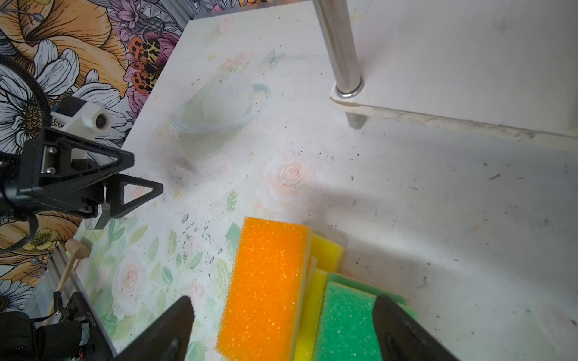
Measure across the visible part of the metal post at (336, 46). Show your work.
True span ≈ 2.6 cm
Edge pixels: (327, 49), (354, 42)
Apparent span = √((354 − 327)² + (49 − 42)²) = 28 px
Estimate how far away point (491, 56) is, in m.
0.174
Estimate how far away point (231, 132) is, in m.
0.384
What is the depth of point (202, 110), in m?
0.445
